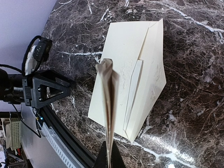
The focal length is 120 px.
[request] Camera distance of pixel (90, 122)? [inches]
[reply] About 10.2in from the camera.
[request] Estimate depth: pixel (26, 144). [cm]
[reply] That's 54.9cm.
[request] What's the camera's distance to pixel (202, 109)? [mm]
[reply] Depth: 136mm.
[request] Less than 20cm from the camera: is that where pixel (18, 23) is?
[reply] no
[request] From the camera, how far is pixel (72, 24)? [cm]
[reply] Around 34.5cm.
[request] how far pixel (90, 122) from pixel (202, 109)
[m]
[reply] 0.223m or so.
